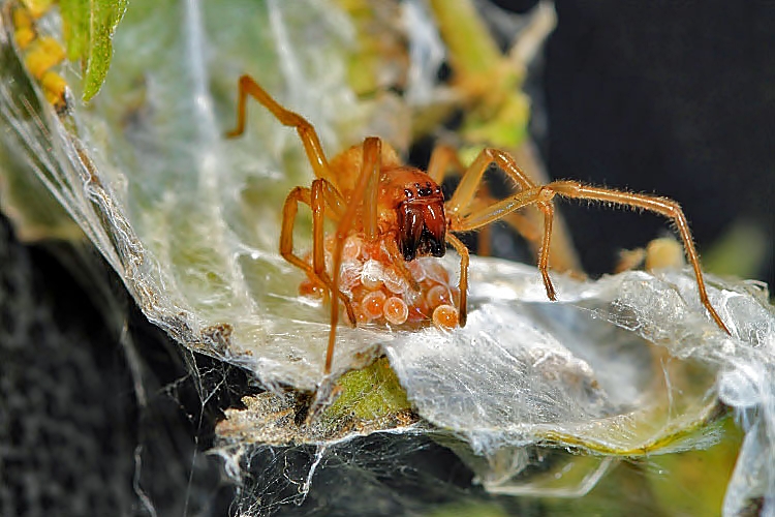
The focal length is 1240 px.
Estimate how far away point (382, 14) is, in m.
0.072
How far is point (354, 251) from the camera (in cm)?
5.5
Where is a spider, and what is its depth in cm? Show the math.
Pixel: (416, 220)
Opposite edges: (226, 133), (698, 257)
Span in pixels = sqrt((698 - 226)^2 + (257 - 133)^2) = 488 px
Physical span: about 2.2 cm
Depth = focal length * physical span / span in pixels = 1240 * 2.2 / 488 = 5.6 cm
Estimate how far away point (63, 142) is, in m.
0.053
